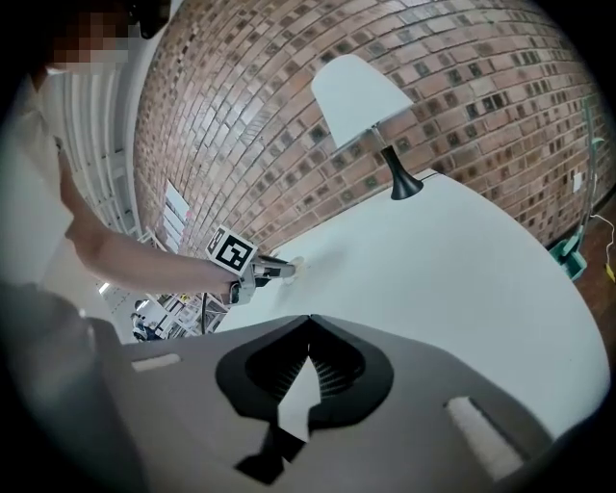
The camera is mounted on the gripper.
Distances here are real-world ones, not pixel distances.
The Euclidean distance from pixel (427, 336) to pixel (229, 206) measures 90 centimetres.
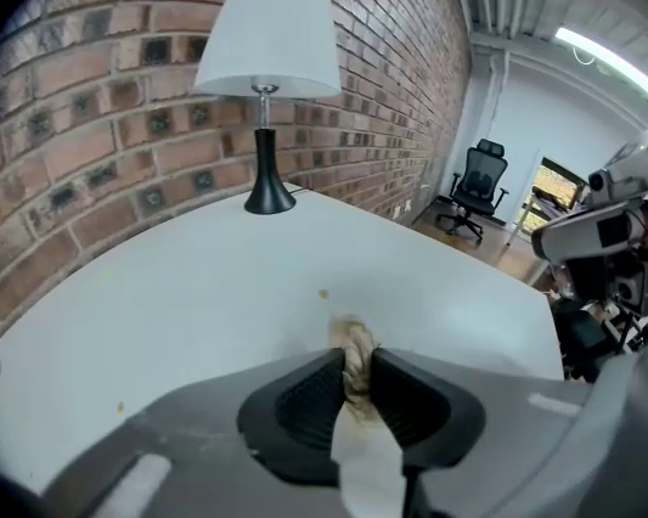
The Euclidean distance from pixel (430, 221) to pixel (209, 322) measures 253 centimetres.
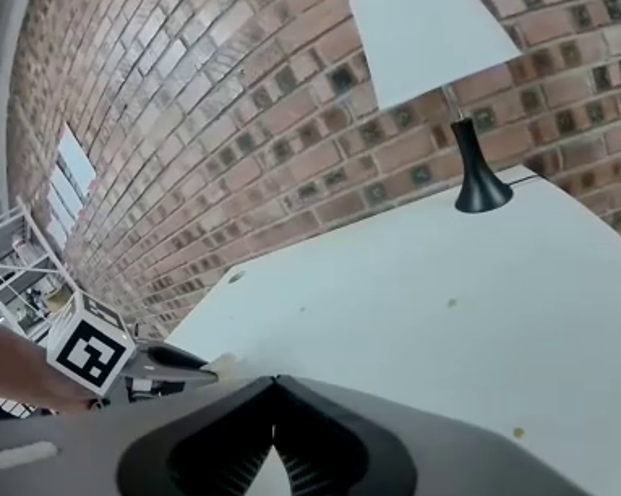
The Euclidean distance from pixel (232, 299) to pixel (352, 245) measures 30 centimetres.
